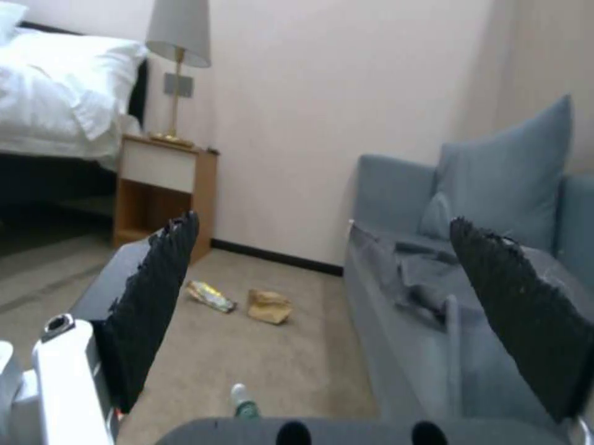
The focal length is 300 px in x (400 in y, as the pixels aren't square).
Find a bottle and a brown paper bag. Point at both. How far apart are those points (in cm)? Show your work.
Bottle: pixel (246, 408), depth ≈ 62.5 cm
Brown paper bag: pixel (269, 306), depth ≈ 116.5 cm
Gap across the image ≈ 4.8 cm
Depth gap = 116.5 - 62.5 = 54.0 cm
Straight-line distance = sqrt(gap across the image^2 + depth gap^2) = sqrt(4.8^2 + 54.0^2) = 54.2 cm
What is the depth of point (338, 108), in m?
1.81
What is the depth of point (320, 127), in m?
1.83
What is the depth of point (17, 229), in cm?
147.7
